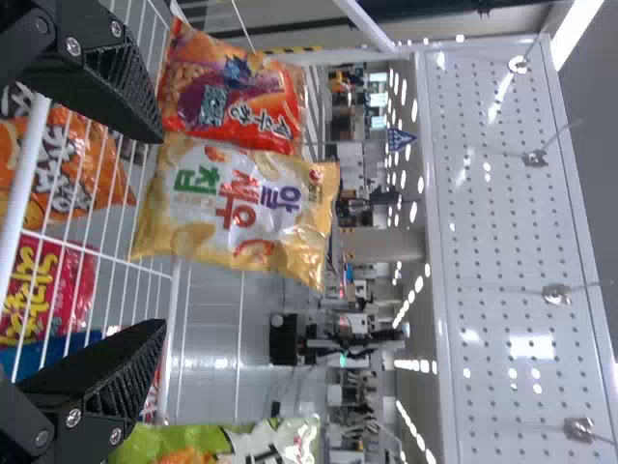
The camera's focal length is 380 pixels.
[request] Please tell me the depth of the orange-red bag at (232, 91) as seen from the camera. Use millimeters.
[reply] 508 mm
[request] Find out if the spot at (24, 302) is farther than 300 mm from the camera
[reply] yes
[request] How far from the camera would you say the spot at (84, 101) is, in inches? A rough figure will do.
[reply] 5 in
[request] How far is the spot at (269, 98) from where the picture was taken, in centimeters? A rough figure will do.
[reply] 53 cm
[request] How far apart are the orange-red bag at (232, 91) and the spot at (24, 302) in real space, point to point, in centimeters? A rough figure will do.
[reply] 38 cm
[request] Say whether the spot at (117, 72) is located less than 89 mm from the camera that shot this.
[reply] no
